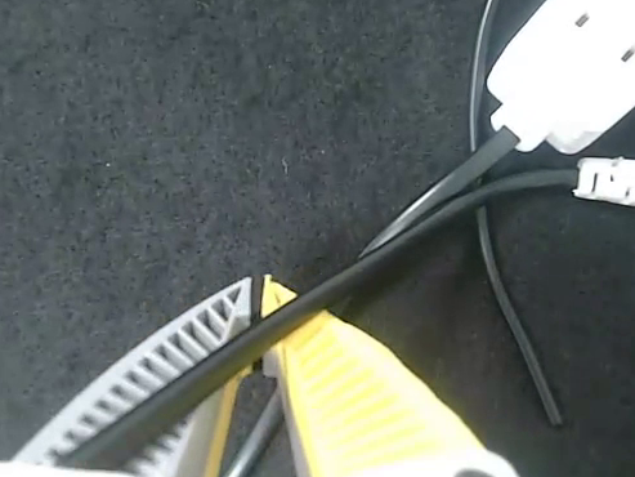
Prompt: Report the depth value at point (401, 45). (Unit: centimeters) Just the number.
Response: 14.9

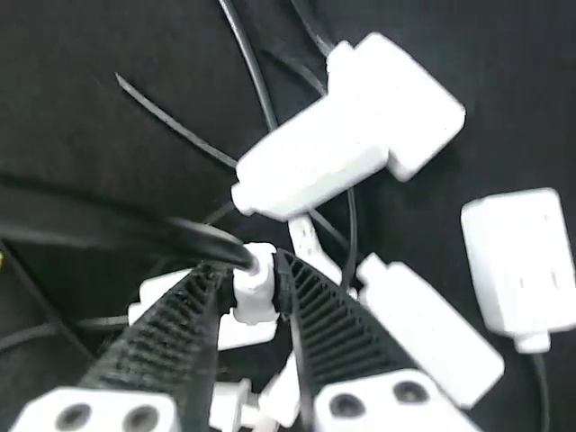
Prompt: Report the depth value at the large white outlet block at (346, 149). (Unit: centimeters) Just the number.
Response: 13.3

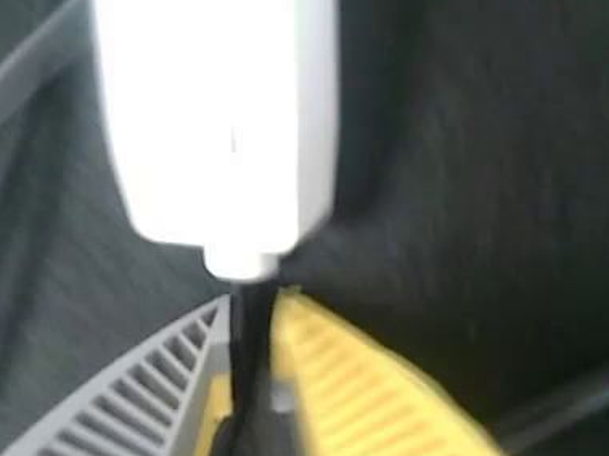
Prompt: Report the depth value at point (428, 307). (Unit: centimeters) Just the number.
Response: 10.5

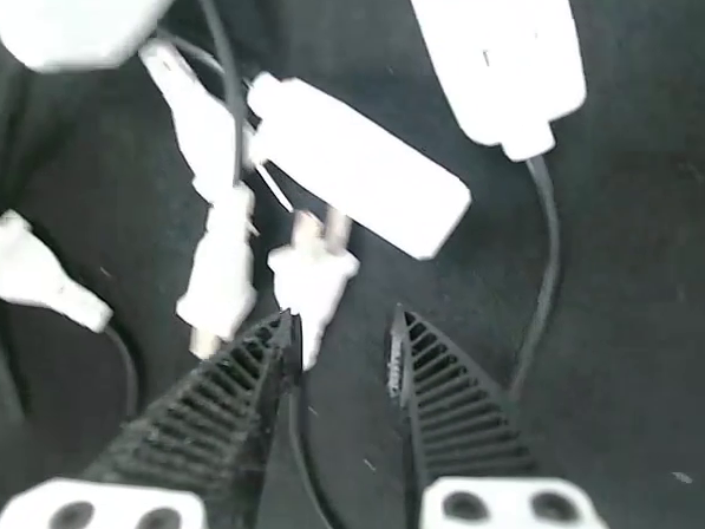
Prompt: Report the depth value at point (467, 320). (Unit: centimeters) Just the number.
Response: 16.8

